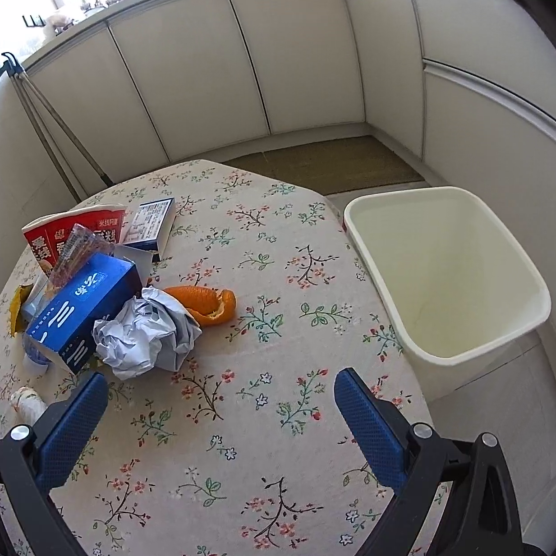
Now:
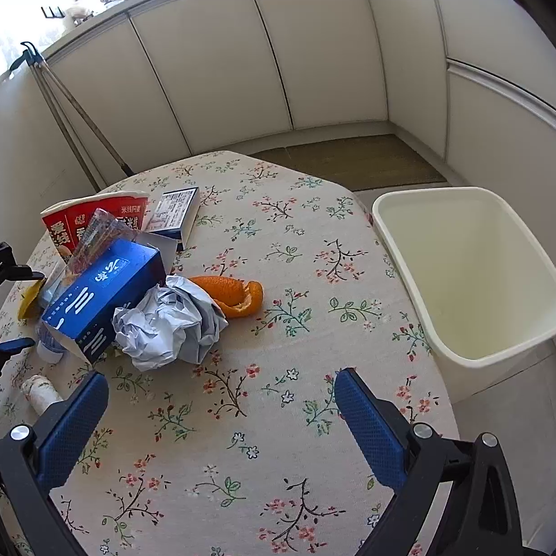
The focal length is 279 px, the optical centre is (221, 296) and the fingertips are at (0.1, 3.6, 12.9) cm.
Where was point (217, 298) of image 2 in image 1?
[191, 307]
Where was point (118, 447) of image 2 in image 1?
[104, 453]
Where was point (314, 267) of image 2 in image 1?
[286, 274]
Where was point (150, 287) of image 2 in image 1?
[127, 298]
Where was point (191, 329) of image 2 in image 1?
[167, 338]
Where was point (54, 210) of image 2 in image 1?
[35, 226]
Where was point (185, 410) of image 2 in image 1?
[165, 415]
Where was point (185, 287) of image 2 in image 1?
[159, 299]
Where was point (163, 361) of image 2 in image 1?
[141, 370]
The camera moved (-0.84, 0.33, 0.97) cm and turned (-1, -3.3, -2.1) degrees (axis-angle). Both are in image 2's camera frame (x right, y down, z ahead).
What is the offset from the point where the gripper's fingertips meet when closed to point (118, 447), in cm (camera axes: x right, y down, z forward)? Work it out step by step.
In image 1: (104, 453)
Lens distortion: too large to triangulate
Estimated depth: about 19.5 cm
Right of the camera: about -8.5 cm
Down from the camera: about 12.5 cm
Offset = (right, down, depth) - fingertips = (-8.5, 12.5, 19.5) - (0.1, 3.6, 12.9) = (-8.6, 8.9, 6.6) cm
Would the fingertips close on that exact spot? no
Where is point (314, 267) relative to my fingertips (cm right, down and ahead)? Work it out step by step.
In image 1: (286, 274)
Lens distortion: too large to triangulate
Estimated depth: about 24.5 cm
Right of the camera: about 8.6 cm
Down from the camera: about -2.6 cm
Offset = (right, down, depth) - fingertips = (8.6, -2.6, 24.5) - (0.1, 3.6, 12.9) = (8.5, -6.2, 11.6) cm
Would the fingertips close on that exact spot? no
